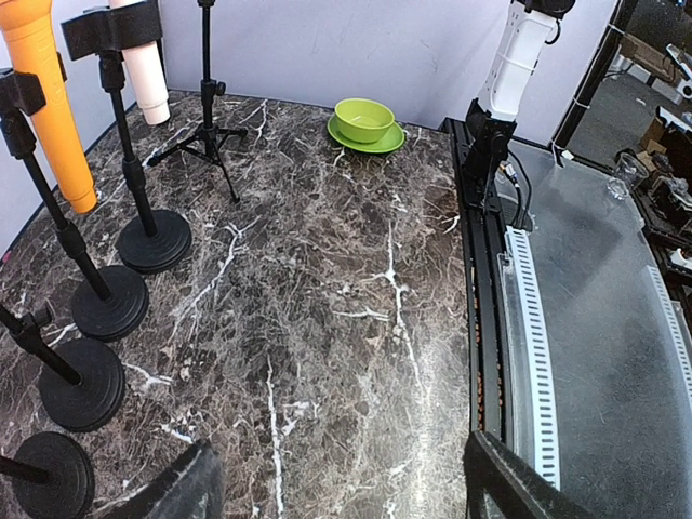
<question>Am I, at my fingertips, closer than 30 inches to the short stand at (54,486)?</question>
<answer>yes</answer>
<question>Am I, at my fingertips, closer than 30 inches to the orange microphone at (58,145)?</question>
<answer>yes</answer>
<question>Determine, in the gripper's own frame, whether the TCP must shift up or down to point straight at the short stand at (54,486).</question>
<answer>down</answer>
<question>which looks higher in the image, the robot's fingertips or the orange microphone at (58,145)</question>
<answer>the orange microphone at (58,145)</answer>
